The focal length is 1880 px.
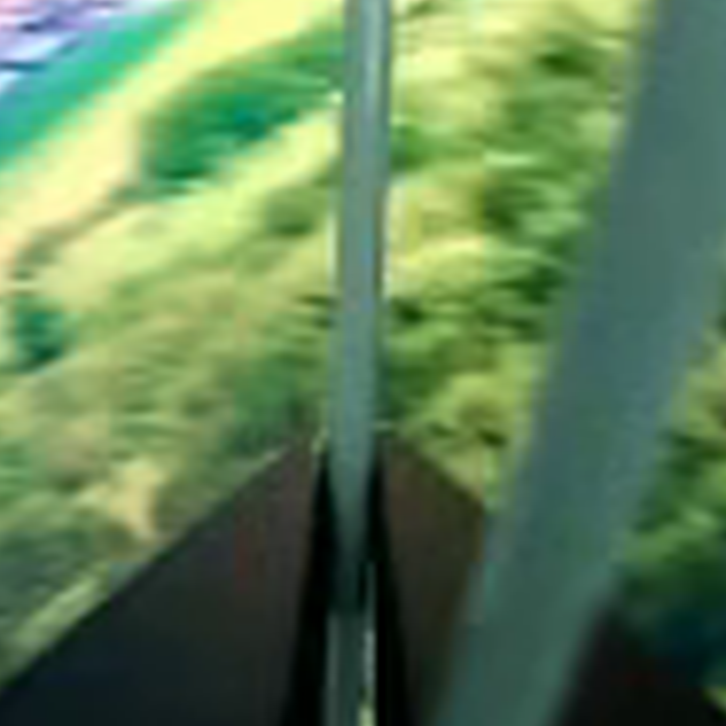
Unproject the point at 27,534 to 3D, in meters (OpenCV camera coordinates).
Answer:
(-0.080, 0.041, 0.451)

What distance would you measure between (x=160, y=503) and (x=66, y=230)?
67mm

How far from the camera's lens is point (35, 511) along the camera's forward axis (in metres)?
0.45

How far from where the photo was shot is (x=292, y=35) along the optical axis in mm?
401

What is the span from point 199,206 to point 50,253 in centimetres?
3.9

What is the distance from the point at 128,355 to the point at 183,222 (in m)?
0.04

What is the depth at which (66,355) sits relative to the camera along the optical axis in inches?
17.16

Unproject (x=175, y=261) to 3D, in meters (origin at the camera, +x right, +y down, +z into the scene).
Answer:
(-0.042, -0.023, 0.422)

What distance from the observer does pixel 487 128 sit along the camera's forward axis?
39.5cm

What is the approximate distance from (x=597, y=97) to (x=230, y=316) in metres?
0.10

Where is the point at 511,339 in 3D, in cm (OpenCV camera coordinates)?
(3.2, -0.5, 40.6)

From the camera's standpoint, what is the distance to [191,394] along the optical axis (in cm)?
43.0

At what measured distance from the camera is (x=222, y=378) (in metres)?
0.43

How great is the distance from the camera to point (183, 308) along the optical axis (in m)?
0.42

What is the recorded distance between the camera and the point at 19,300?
17.15 inches

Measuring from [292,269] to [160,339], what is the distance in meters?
0.04

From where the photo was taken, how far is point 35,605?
1.497ft

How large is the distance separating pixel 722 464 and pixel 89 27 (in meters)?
0.17
